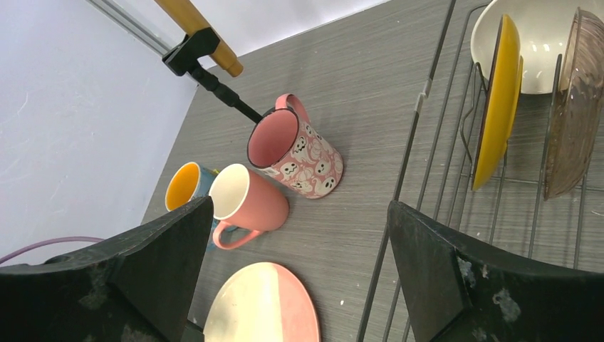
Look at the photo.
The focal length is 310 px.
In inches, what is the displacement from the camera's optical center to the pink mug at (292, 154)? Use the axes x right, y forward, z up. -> (-0.5, 14.5, 0.8)
